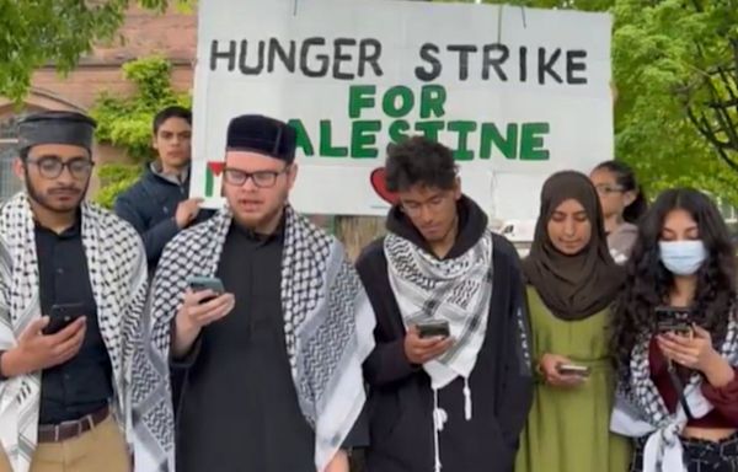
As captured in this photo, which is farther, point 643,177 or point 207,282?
point 643,177

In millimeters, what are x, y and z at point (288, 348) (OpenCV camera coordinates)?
(-254, 355, 3721)

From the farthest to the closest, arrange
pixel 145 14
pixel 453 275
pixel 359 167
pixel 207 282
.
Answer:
pixel 145 14 → pixel 359 167 → pixel 453 275 → pixel 207 282

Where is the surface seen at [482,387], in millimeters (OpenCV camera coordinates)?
(401, 535, 4156)

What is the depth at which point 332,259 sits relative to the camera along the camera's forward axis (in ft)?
12.6

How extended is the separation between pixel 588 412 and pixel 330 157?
1862mm

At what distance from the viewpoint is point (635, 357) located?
4.13 metres

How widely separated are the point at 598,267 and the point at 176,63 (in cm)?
1634

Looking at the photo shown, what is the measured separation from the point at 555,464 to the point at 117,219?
70.2 inches

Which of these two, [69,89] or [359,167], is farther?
[69,89]

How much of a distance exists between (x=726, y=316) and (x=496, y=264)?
0.81 meters

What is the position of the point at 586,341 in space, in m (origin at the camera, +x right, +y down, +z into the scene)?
(0.78, 0.38, 4.26)

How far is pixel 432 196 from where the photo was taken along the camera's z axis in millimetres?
4094

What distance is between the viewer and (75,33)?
6500 millimetres

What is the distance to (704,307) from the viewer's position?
4.08 meters

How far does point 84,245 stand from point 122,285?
0.18 m

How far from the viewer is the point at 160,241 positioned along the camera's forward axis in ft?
15.5

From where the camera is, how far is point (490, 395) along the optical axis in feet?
13.6

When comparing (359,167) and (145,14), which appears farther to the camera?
(145,14)

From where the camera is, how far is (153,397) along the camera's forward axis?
12.4 feet

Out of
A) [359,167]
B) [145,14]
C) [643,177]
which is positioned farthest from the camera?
[145,14]

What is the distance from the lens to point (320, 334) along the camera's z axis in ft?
12.3

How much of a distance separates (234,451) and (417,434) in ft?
2.36
